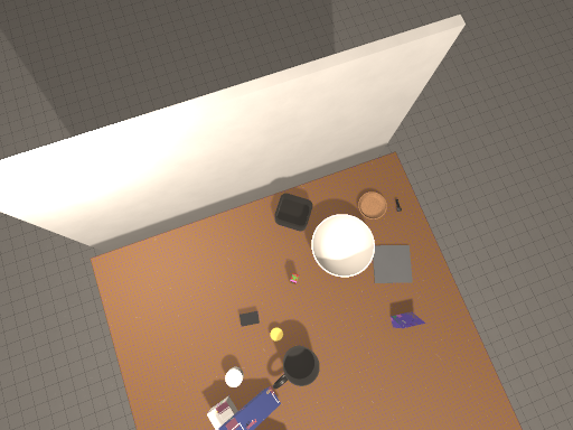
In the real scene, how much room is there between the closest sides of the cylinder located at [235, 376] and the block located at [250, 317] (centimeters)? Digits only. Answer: 9.1
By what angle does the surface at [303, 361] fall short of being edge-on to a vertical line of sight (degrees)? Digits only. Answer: 90
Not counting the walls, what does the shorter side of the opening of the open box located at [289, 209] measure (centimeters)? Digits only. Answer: 6.4
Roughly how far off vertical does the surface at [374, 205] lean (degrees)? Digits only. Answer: 89
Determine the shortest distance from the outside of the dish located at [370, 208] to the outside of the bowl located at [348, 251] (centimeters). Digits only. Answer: 3.9
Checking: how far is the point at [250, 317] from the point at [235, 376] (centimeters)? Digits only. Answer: 13.4
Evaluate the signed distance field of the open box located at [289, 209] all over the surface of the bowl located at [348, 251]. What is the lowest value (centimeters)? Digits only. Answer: 2.7
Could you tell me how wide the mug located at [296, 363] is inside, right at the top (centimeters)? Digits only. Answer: 7.5
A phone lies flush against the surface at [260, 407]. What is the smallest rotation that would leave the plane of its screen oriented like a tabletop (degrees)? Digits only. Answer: 41
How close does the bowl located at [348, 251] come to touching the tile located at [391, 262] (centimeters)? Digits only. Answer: 2.9
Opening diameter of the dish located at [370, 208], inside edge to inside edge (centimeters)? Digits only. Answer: 6.8
